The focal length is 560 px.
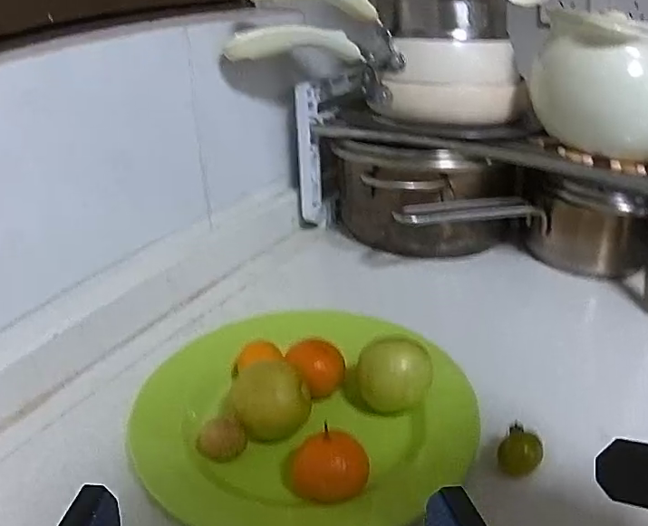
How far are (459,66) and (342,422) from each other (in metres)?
0.35

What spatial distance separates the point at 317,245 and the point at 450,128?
0.19 meters

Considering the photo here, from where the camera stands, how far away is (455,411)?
1.104 ft

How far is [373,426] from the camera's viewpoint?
34.2 centimetres

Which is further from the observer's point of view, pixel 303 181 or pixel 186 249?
pixel 303 181

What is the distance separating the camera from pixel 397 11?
51.6 centimetres

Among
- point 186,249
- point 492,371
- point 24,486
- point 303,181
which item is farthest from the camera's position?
point 303,181

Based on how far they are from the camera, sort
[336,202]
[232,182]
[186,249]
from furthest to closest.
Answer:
[336,202]
[232,182]
[186,249]

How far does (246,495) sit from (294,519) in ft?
0.12

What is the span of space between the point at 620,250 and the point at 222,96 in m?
0.42

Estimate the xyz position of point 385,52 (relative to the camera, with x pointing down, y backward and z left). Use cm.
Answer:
(-21.4, -53.5, -6.4)

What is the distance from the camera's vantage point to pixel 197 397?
1.192ft

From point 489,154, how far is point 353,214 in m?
0.17

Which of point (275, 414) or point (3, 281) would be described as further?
point (3, 281)

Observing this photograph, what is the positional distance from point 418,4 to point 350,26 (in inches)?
3.82

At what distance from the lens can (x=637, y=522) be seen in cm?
26.4

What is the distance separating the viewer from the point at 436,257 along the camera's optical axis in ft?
1.85

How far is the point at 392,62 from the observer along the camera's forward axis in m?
0.53

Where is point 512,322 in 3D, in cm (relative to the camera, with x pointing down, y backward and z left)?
(4.8, -46.2, -16.4)

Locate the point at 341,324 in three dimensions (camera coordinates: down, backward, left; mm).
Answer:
(47, -429, -13)

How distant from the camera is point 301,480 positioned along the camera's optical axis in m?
0.28

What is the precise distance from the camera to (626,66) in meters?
0.40

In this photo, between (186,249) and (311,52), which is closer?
(186,249)
